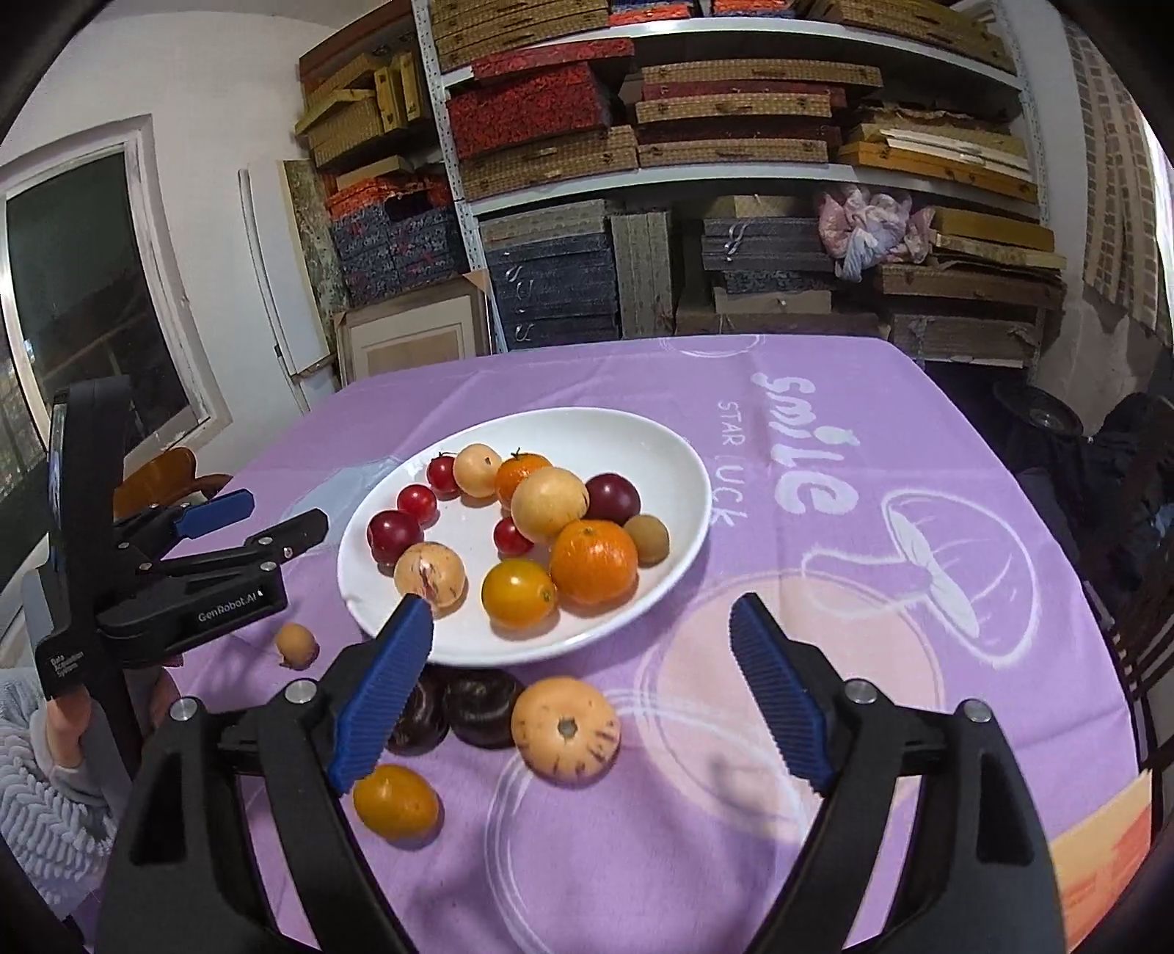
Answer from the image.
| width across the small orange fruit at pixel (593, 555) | 1.8 in |
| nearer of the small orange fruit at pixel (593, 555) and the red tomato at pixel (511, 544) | The small orange fruit |
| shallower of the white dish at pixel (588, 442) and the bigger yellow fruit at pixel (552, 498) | The bigger yellow fruit |
